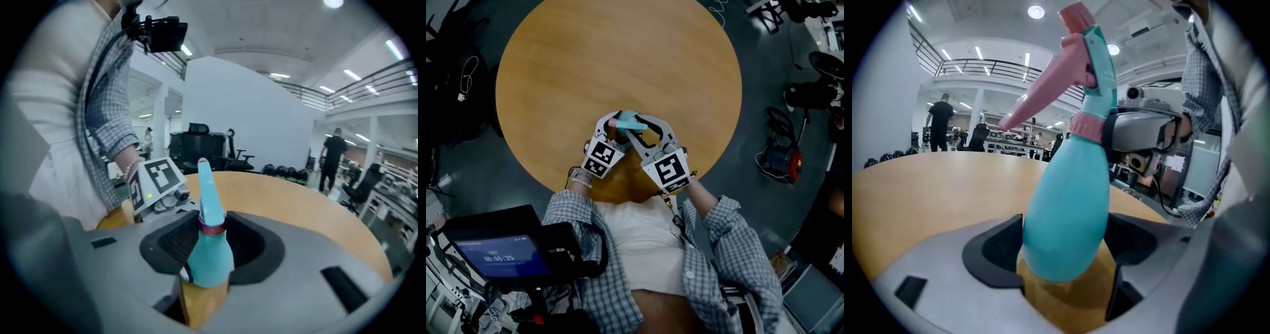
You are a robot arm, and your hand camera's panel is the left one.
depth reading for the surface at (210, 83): 2.49 m
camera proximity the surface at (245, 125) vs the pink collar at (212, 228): the pink collar at (212, 228)
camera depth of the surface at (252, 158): 2.61 m
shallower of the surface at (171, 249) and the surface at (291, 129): the surface at (171, 249)
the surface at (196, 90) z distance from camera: 2.72 m
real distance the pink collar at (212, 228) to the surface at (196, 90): 3.61 m
